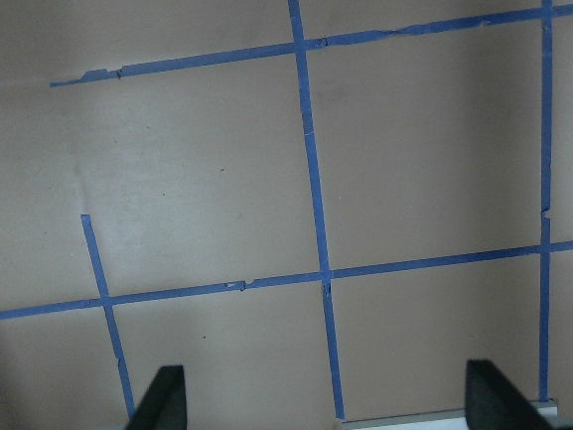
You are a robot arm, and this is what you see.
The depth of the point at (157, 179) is 18.8 inches.
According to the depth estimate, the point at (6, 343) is 21.0 inches from the camera.
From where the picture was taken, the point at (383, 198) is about 19.0 inches away.
